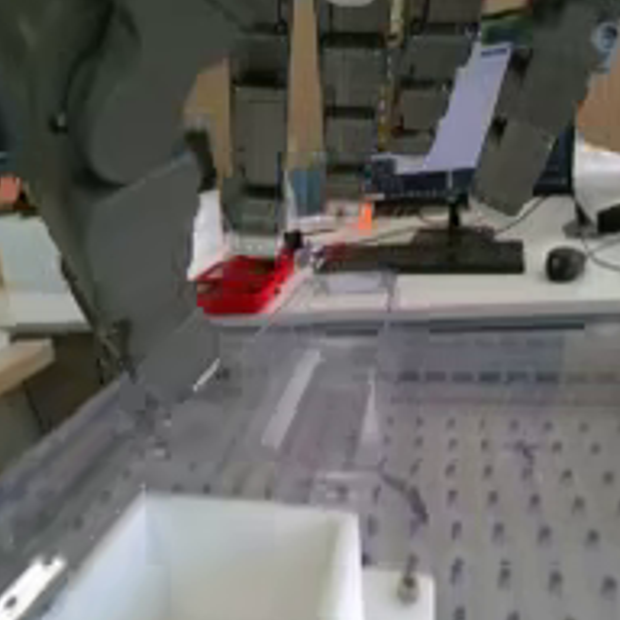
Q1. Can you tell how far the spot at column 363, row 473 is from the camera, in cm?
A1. 31.1 cm

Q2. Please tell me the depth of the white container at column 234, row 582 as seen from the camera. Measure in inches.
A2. 8.9 in

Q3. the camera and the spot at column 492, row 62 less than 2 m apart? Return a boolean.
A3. true

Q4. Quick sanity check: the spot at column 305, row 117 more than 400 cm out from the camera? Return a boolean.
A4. false

